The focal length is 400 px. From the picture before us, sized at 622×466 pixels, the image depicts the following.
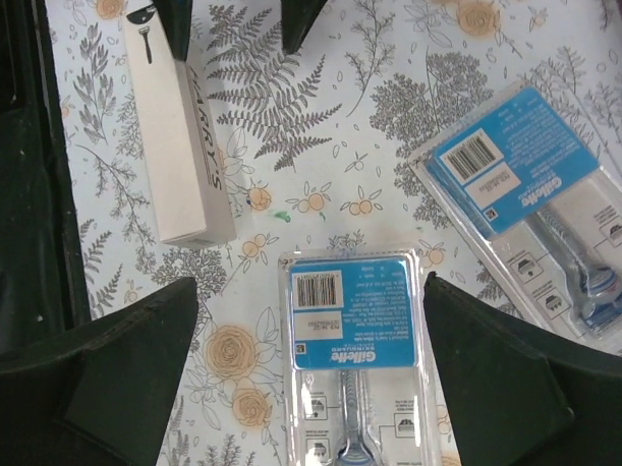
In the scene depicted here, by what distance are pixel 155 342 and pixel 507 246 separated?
240 mm

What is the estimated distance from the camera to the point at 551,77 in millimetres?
283

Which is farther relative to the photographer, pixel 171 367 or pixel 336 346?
pixel 336 346

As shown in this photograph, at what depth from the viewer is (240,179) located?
31.1 centimetres

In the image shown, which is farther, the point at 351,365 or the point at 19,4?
the point at 19,4

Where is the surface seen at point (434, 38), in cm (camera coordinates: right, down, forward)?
(9.3, -14.7, 30.0)

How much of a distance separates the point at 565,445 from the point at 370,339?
0.645 feet

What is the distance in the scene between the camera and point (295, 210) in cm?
30.1

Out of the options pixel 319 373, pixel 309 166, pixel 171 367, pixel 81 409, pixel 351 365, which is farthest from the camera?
pixel 309 166

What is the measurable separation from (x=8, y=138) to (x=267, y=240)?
25.8 cm

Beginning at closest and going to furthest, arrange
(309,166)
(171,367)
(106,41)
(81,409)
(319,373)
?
(81,409) < (171,367) < (319,373) < (309,166) < (106,41)

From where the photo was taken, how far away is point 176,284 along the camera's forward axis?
0.446 feet

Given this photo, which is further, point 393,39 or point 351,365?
point 393,39

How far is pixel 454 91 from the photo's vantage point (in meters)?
0.293

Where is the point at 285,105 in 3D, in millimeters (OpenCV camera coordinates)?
(-20, -100, 313)

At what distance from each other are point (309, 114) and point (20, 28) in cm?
28.5

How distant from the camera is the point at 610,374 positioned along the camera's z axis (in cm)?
6.0

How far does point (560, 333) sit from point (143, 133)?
306 mm

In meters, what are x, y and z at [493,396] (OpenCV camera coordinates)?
(0.042, 0.038, 0.092)

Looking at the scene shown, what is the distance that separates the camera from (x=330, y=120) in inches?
12.02

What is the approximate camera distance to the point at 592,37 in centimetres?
28.2

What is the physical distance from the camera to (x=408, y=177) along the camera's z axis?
290 millimetres

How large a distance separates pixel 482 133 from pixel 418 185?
2.11 inches
